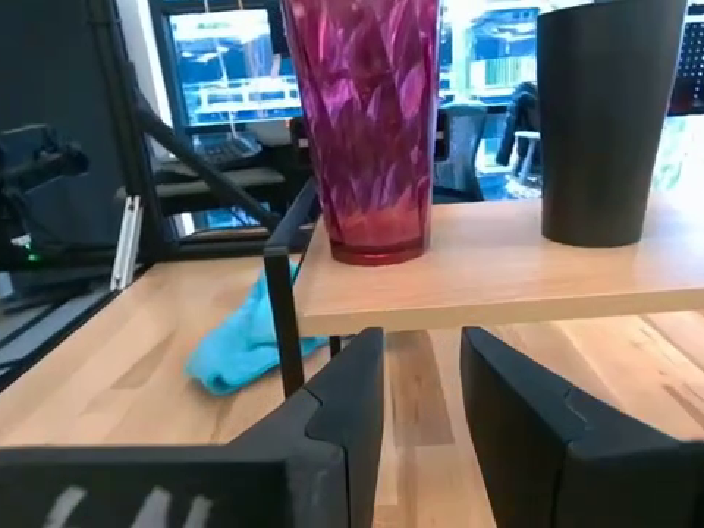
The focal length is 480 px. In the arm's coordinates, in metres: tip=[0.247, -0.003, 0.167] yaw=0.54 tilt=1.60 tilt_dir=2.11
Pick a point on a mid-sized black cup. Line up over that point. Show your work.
Mid-sized black cup: at (606, 41)
Where the gripper would land: below the picture
Error right in the picture ≈ 0.102 m
Error up in the picture ≈ 0.159 m
Picture right, in the arm's axes = (cos(yaw), sin(yaw)) = (cos(0.54), sin(0.54)) = (0.858, 0.514)
Picture up, in the arm's axes = (-sin(yaw), cos(yaw)) = (-0.514, 0.858)
Move = error right × picture right + error up × picture up = 0.102 × (0.858, 0.514) + 0.159 × (-0.514, 0.858) = (0.006, 0.189) m
Target = tip + move = (0.247, -0.003) + (0.006, 0.189) = (0.253, 0.186) m
Length of the move = √(0.006² + 0.189²) = 0.189 m
Lined up before the move (within 0.02 m)? 0.189 ≥ 0.02, so no
